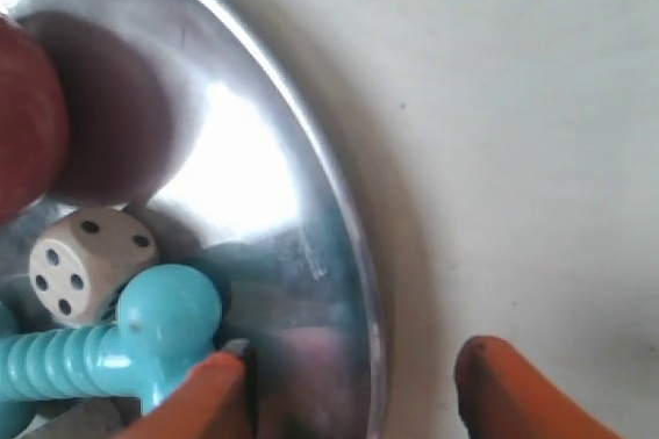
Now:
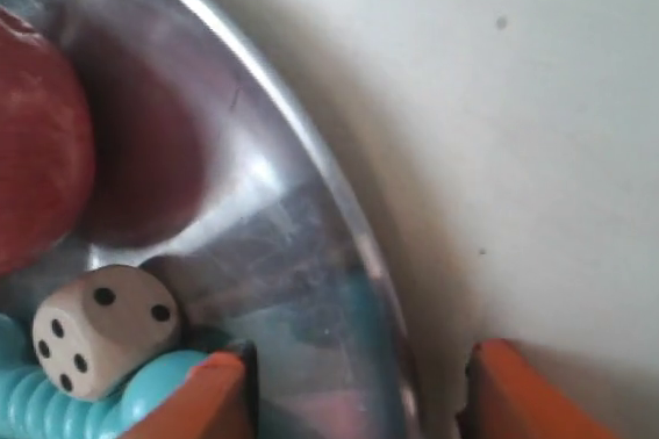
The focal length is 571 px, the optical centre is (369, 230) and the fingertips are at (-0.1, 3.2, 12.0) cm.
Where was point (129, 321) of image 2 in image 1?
[115, 246]
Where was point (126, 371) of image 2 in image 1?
[118, 284]
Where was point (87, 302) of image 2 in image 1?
[77, 231]
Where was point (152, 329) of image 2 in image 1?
[136, 252]
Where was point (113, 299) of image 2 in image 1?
[98, 229]
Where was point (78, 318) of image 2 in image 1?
[71, 244]
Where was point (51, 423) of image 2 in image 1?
[52, 364]
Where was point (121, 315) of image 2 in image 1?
[107, 241]
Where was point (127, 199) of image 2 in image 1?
[97, 157]
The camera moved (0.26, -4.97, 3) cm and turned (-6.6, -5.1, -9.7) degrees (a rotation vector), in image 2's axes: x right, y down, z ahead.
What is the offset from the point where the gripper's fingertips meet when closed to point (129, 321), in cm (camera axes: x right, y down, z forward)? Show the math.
Match in image 1: (115, 246)
Lens distortion: small
With the camera's turn undone = (115, 246) rotated by (6.6, 5.1, 9.7) degrees = (178, 143)
Parallax in y = 143 - 321 = -178 px
Pixels from centre = 143 - 230 = -87 px
Depth = (focal length * move down - pixels from centre * move ahead) / parallax = (571 * (-4.97) - (-87) * 3) / (-178) = (-2837.87 - (-261)) / (-178) = -2576.87 / (-178) = 14.5 cm
Right of the camera = (x - centre x) * depth / focal length = (129 - 369) * 14.5 / 571 = -6.1 cm
Down from the camera = (y - centre y) * depth / focal length = (321 - 230) * 14.5 / 571 = 2.3 cm
From the fingertips = (right, down, depth) - fingertips = (-6.1, 2.3, 14.5) - (-0.1, 3.2, 12.0) = (-6.0, -0.9, 2.5) cm
Between the fingers? no
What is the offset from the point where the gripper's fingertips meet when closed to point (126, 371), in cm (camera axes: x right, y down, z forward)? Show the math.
Match in image 1: (118, 284)
Lens distortion: small
With the camera's turn undone = (118, 284) rotated by (6.6, 5.1, 9.7) degrees = (177, 180)
Parallax in y = 180 - 371 = -191 px
Pixels from centre = 180 - 230 = -50 px
Depth = (focal length * move down - pixels from centre * move ahead) / parallax = (571 * (-4.97) - (-50) * 3) / (-191) = (-2837.87 - (-150)) / (-191) = -2687.87 / (-191) = 14.1 cm
Right of the camera = (x - centre x) * depth / focal length = (126 - 369) * 14.1 / 571 = -6.0 cm
Down from the camera = (y - centre y) * depth / focal length = (371 - 230) * 14.1 / 571 = 3.5 cm
From the fingertips = (right, down, depth) - fingertips = (-6.0, 3.5, 14.1) - (-0.1, 3.2, 12.0) = (-5.9, 0.3, 2.1) cm
Between the fingers? no
